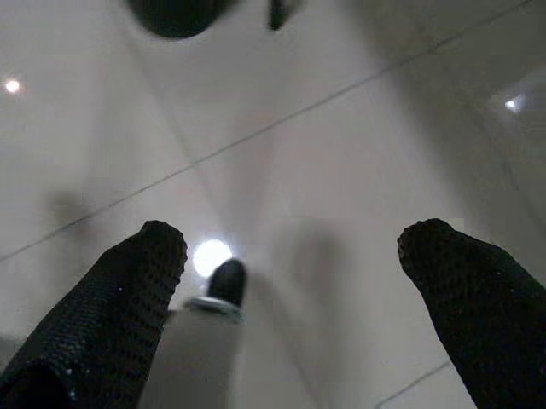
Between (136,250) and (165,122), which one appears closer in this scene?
(136,250)

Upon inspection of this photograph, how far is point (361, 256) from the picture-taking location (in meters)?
0.642

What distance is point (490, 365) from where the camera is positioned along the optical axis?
6.9 centimetres

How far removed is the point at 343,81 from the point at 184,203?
39.0cm

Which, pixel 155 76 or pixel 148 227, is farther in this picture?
pixel 155 76

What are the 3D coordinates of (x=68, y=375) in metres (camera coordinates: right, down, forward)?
(-0.031, 0.026, 0.053)

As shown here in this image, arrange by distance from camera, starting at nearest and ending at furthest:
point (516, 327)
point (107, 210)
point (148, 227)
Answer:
point (516, 327), point (148, 227), point (107, 210)

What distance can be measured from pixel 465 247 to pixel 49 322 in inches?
3.32

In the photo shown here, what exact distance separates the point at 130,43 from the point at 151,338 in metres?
0.718

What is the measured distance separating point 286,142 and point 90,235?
1.286 ft

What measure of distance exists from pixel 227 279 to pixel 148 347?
528 millimetres

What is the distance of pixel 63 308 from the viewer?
62 millimetres

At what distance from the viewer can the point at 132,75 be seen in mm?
653

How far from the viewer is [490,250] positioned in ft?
0.247

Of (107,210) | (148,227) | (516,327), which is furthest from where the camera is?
(107,210)

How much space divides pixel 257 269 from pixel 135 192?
26.2 cm

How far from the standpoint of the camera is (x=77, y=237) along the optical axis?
2.023 feet

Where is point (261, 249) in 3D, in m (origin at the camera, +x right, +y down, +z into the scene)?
(-0.020, 0.085, 0.628)

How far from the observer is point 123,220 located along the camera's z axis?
0.623 metres

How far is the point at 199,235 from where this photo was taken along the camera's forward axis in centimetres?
62.6

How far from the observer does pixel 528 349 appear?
63 mm

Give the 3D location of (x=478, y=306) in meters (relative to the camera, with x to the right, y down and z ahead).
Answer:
(0.043, 0.022, 0.071)

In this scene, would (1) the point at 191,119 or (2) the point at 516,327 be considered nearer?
(2) the point at 516,327
